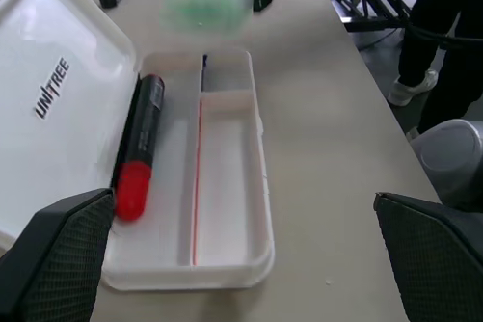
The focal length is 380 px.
**From this photo, how wide is the red marker @ (139, 148)?**
Somewhere near 15 millimetres.

**The red marker @ (139, 148) is how far from the camera?**
Maybe 211 millimetres.

